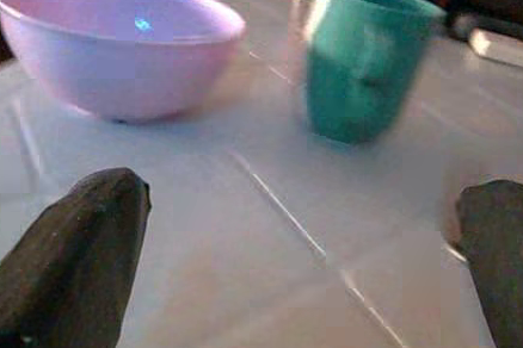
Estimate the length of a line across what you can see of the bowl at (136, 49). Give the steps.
Actual span ≈ 11.9 cm
Opposite edges: (4, 33), (228, 61)
Span in the image = sqrt((228 - 4)^2 + (61 - 33)^2) = 226 px
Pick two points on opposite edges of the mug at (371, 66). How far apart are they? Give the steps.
Actual span ≈ 6.7 cm
Opposite edges: (307, 38), (411, 84)
Span in the image = sqrt((411 - 307)^2 + (84 - 38)^2) = 114 px
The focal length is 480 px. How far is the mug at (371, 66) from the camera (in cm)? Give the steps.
Distance = focal length * actual span / span in the image = 480 * 6.7 / 114 = 28.2 cm
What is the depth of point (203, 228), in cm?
21.0
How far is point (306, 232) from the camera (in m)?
0.22
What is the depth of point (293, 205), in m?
0.24
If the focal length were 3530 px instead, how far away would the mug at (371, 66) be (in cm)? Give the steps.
Distance = focal length * actual span / span in the image = 3530 * 6.7 / 114 = 207.5 cm
